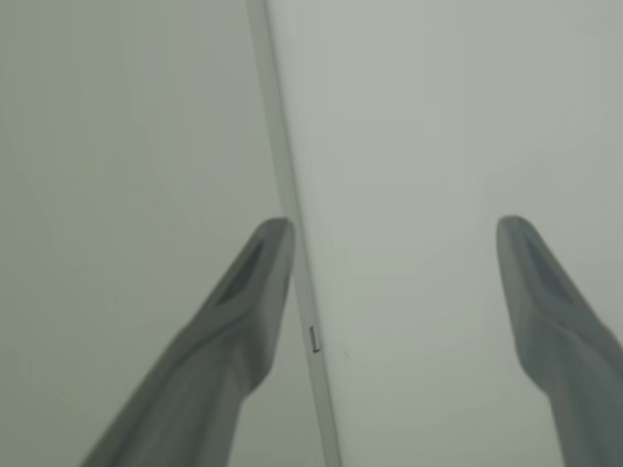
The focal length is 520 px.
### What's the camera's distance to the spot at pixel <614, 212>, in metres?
0.438 m.

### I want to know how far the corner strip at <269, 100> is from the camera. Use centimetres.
Roughly 64.7 cm from the viewpoint.

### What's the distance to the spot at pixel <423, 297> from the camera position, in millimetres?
Close to 590 mm.

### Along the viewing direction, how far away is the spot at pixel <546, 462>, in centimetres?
The camera is 53.4 cm from the spot at pixel <546, 462>.

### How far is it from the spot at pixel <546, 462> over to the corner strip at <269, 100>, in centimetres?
My estimate is 52.7 cm.

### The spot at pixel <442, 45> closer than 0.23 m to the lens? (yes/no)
no

